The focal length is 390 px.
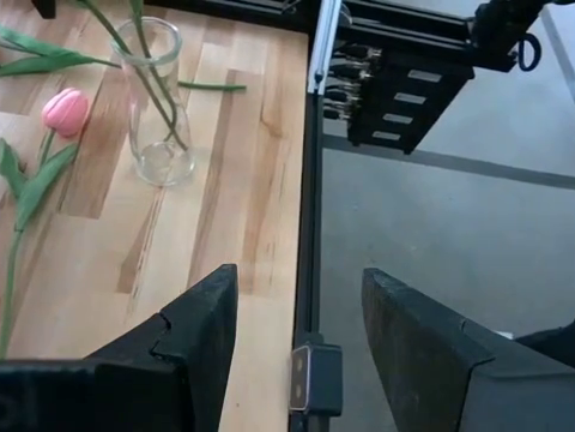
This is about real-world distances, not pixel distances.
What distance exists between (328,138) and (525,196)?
0.828 meters

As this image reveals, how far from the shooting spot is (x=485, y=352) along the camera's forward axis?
2.50 inches

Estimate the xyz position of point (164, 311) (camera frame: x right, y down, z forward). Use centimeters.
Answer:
(-2.4, 1.9, 7.5)

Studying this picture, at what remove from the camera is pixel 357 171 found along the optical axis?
1500 mm

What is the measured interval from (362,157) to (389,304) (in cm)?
149.3

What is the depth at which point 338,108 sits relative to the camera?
0.638 m

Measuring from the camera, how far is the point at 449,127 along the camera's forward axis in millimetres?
1698

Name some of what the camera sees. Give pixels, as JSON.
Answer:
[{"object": "small glass vase", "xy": [153, 102]}]

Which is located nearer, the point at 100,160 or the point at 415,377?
the point at 415,377

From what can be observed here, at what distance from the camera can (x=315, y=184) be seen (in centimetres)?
40.4

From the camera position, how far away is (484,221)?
149.9 centimetres

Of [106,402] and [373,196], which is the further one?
[373,196]

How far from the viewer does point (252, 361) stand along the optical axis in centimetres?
31.0

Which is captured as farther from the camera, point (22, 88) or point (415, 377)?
point (22, 88)

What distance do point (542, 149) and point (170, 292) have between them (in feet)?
6.250

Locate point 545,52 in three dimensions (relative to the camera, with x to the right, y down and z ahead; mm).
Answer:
(1362, -864, 2101)

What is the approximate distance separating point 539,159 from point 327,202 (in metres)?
1.011

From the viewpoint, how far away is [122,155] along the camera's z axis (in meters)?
0.375
